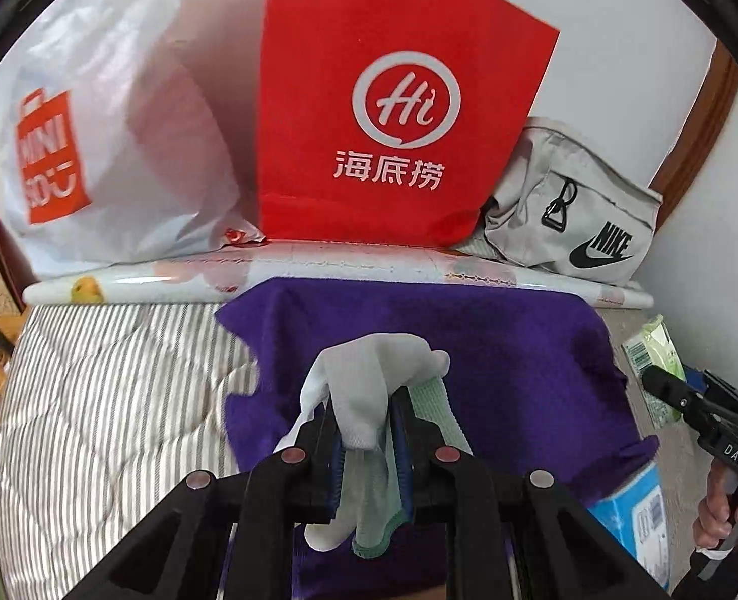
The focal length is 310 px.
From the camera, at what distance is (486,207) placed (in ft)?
1.141

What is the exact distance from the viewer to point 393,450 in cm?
9.6

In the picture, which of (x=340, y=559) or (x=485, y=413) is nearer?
(x=340, y=559)

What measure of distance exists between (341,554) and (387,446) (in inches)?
4.00

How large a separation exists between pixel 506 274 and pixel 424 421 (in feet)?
0.791

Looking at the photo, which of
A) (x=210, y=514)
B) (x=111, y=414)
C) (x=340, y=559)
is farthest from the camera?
(x=111, y=414)

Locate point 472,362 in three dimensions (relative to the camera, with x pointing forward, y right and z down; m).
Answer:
(0.253, 0.090, 0.053)

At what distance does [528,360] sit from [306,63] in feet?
1.034

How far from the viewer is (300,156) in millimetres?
233

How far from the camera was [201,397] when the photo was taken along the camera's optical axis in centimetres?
19.1

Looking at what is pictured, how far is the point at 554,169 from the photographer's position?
0.277m

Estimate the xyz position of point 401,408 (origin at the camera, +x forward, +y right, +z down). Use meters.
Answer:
(0.097, 0.011, 0.036)

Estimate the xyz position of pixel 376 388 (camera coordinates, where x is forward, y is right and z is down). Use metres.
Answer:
(0.100, 0.003, 0.029)

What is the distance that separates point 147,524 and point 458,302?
260 mm

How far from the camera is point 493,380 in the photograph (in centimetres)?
24.6

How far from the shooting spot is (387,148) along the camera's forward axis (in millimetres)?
235

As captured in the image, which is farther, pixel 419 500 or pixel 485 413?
pixel 485 413

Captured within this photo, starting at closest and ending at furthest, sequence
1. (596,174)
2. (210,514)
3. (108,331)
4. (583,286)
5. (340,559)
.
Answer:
(210,514) → (340,559) → (108,331) → (596,174) → (583,286)

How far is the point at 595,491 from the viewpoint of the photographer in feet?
0.541

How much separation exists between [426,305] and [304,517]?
211 mm

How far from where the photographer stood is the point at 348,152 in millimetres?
234

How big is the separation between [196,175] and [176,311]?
11.4 centimetres

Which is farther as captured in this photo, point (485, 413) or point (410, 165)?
point (410, 165)
